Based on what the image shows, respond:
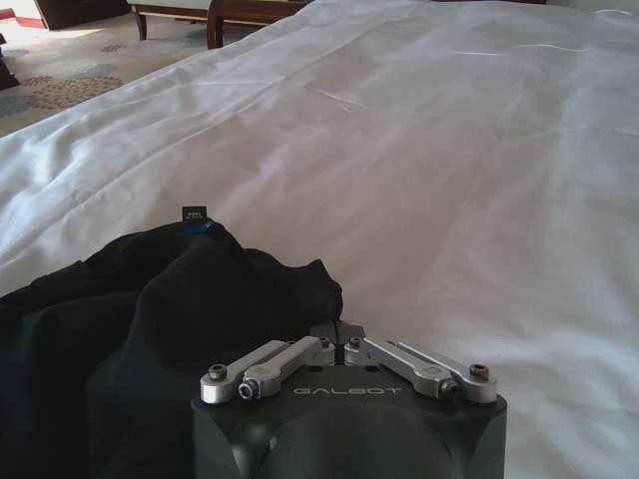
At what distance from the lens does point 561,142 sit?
1.405 feet

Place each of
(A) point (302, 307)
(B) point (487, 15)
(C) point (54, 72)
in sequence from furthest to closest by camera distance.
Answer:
1. (C) point (54, 72)
2. (B) point (487, 15)
3. (A) point (302, 307)

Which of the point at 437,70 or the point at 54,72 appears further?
the point at 54,72

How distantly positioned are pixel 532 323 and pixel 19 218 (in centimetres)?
45.0

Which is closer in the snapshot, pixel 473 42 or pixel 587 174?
pixel 587 174

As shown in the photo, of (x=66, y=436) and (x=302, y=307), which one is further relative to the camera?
(x=302, y=307)

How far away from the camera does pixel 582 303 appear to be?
271 mm

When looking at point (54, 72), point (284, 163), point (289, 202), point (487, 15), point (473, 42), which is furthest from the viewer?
point (54, 72)

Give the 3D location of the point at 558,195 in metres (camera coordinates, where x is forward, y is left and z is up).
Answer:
(0.359, -0.225, 0.044)

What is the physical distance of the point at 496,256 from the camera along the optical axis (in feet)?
1.010

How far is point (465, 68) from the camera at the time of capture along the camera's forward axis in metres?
0.623

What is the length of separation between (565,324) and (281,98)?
17.41 inches

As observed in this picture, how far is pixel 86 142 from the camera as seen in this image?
478mm

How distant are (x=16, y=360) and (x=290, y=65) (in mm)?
585

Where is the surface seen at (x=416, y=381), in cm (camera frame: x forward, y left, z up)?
(12.9, -3.3, -4.6)

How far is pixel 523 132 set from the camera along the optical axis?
456 mm

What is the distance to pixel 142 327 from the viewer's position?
200mm

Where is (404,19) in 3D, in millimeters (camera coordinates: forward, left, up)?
(877, -202, 505)

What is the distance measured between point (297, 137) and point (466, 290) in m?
0.282

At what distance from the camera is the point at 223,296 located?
222mm

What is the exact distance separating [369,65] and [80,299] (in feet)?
1.918

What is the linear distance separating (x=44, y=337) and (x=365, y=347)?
0.173m

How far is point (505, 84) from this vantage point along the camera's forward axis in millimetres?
571
